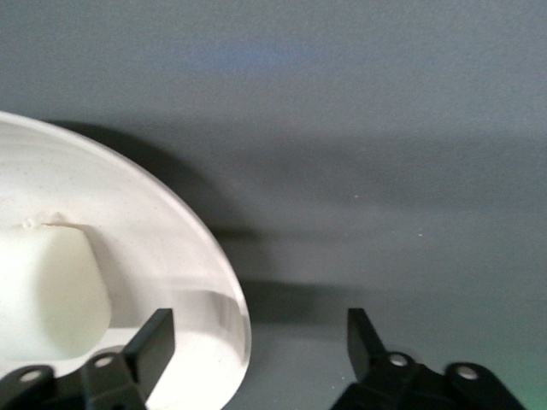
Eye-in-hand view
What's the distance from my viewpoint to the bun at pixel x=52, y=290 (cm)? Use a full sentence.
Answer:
The range from the camera to the bun at pixel x=52, y=290 is 13.8cm.
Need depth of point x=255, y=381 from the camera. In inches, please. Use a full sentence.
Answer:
The distance from the camera to point x=255, y=381 is 8.2in.
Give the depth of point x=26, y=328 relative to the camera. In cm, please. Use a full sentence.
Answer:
In camera coordinates, point x=26, y=328 has a depth of 13.1cm.
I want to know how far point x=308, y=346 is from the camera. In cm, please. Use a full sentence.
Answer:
The estimated depth of point x=308, y=346 from the camera is 19.1cm.
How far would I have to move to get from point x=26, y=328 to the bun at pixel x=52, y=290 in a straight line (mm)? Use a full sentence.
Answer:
distance from point x=26, y=328 to the bun at pixel x=52, y=290 is roughly 16mm
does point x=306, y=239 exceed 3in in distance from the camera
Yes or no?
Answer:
Yes.
